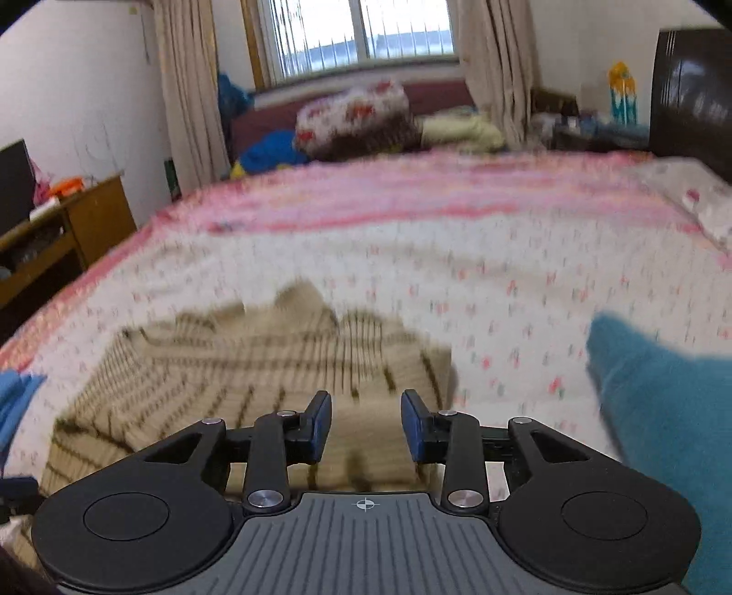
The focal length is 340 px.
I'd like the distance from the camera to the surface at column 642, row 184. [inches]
24.4 in
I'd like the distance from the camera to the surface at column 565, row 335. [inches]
10.9 in
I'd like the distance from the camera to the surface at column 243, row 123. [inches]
76.1 in
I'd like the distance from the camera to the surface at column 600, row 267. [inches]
14.4 in
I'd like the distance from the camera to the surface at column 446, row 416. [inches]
3.7 in
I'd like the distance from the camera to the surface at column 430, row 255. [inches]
17.0 in
